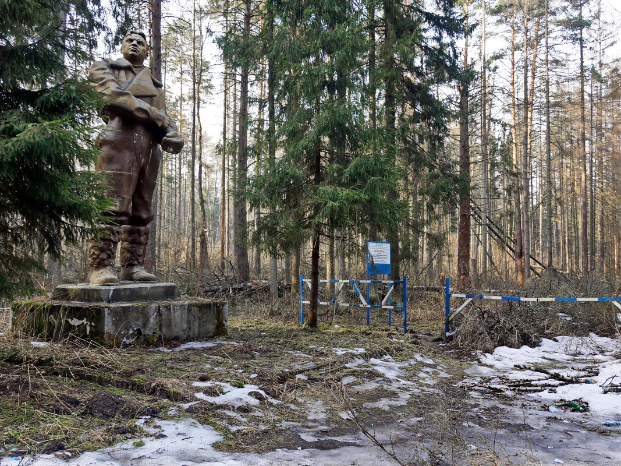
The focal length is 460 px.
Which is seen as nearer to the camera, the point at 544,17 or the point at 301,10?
the point at 301,10

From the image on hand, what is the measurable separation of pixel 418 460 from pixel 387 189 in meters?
5.71

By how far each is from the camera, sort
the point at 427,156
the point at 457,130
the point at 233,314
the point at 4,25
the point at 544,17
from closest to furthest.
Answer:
the point at 4,25 → the point at 233,314 → the point at 427,156 → the point at 544,17 → the point at 457,130

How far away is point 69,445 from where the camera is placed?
2.83 meters

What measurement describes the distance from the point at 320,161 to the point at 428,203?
5.89 m

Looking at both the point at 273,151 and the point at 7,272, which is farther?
the point at 273,151

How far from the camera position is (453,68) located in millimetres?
13380

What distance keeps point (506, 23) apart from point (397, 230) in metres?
15.8

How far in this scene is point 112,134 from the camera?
625 centimetres

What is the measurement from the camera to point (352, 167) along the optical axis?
7.69 metres

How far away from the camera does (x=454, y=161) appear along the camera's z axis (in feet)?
45.0

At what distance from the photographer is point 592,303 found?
31.9 feet

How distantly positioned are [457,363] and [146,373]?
4398mm

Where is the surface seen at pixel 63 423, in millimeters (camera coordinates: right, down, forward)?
(-1649, 1274, 3106)

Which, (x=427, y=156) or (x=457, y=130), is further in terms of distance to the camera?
(x=457, y=130)

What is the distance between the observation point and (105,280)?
6.13m

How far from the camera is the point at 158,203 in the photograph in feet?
97.2

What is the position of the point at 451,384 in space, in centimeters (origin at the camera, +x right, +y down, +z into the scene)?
(167, 178, 543)

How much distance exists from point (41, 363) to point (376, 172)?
5572 mm

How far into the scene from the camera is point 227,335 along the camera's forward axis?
7.25m

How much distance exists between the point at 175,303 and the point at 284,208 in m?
2.86

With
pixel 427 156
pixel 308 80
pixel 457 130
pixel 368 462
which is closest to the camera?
pixel 368 462

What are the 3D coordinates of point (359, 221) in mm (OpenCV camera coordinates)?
(866, -201, 8173)
